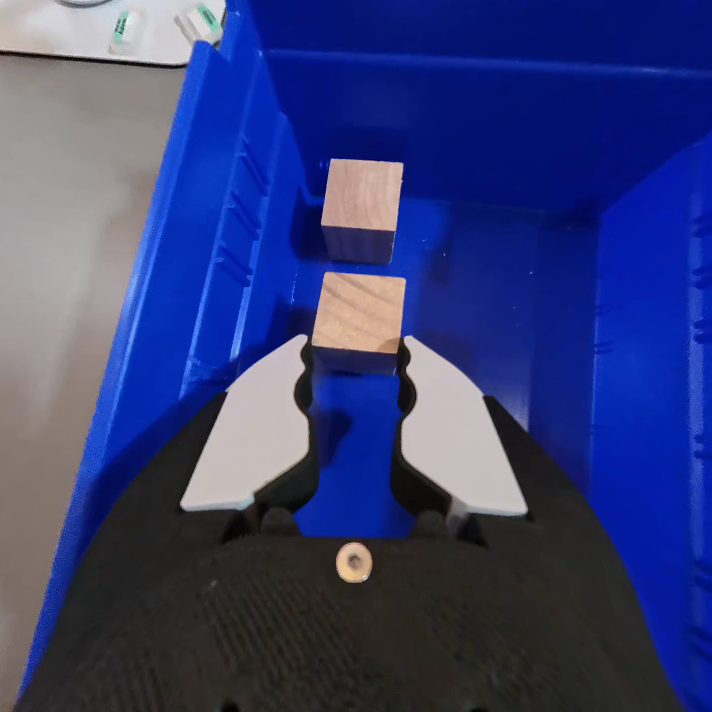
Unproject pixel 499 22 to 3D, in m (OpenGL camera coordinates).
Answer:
(0.052, 0.120, -0.108)

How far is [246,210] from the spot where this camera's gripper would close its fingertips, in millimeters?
75

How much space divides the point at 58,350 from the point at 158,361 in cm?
16.6

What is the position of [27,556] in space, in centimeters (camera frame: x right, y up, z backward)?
(-19.6, -12.0, -17.8)

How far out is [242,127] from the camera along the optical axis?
12.1 centimetres

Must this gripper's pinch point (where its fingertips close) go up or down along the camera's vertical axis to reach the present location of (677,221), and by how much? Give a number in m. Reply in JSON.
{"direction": "up", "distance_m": 0.055}

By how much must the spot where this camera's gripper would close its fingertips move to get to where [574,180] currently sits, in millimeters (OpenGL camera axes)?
(121, 90, -19)

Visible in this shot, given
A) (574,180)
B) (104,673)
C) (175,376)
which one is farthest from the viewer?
(574,180)

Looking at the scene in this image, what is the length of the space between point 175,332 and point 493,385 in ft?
0.529

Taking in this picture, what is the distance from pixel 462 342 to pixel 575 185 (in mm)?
106

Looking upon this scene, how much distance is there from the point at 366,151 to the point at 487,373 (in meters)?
0.143

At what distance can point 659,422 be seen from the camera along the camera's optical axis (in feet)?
0.435

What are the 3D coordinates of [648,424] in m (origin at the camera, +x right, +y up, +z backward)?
(0.134, -0.031, -0.137)

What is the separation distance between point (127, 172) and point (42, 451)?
0.195 m

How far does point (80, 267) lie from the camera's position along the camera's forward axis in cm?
20.4

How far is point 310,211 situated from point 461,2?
11.9cm

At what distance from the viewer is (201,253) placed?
10.8cm

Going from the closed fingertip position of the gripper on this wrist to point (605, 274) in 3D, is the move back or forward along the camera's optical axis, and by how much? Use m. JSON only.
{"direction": "forward", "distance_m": 0.028}

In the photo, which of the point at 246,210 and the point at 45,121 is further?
the point at 45,121

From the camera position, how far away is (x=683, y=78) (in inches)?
4.50

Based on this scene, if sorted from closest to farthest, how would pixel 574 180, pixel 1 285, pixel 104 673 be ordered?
pixel 104 673 → pixel 574 180 → pixel 1 285

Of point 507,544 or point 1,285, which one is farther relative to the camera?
point 1,285

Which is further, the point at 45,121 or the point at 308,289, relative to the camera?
the point at 45,121

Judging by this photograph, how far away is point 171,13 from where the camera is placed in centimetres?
22.5

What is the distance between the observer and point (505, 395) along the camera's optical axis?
0.568ft

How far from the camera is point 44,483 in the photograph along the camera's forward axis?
0.604 feet

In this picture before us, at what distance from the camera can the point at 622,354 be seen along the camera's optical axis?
156mm
